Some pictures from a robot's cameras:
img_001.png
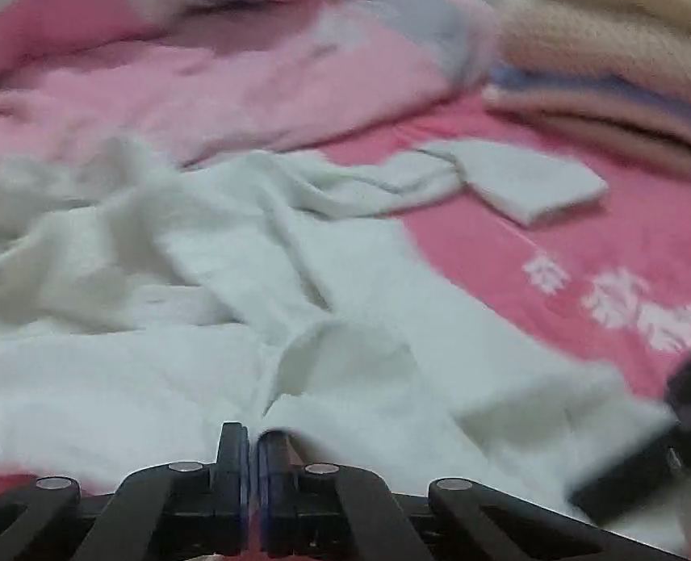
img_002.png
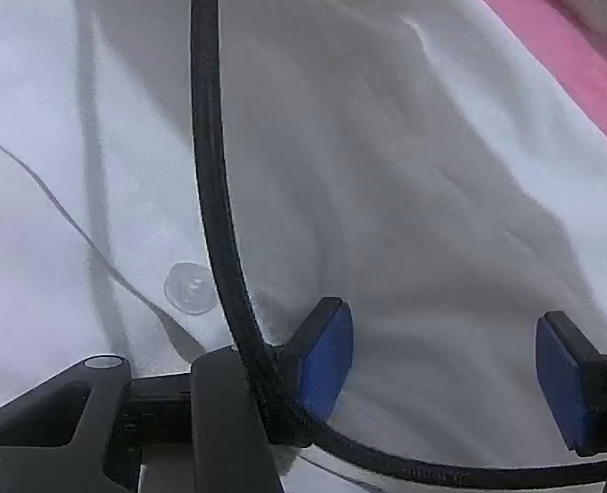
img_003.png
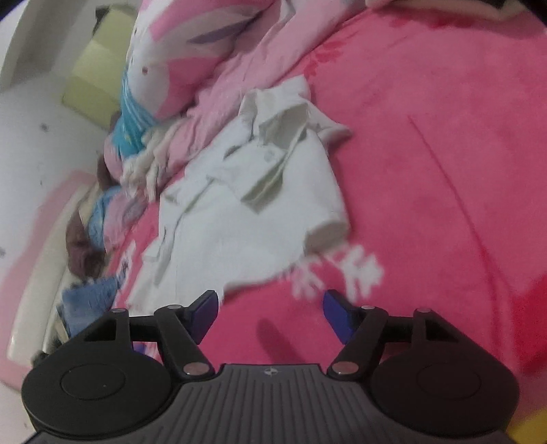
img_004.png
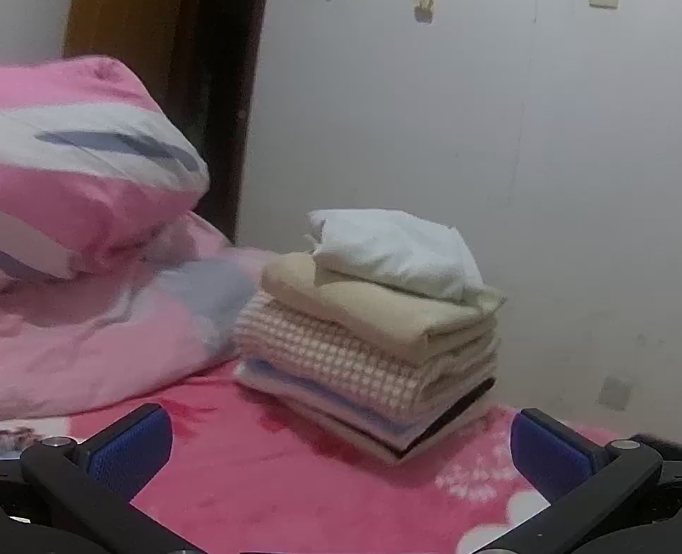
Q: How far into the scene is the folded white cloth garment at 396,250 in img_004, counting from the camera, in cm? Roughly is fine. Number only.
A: 59
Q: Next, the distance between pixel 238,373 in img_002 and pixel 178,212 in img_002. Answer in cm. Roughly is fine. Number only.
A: 6
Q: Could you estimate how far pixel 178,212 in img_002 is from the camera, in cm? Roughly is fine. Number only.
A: 15
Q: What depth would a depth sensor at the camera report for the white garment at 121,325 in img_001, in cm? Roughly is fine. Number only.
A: 33
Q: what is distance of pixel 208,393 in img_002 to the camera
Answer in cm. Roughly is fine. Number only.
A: 9
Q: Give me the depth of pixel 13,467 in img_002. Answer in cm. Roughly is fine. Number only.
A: 8
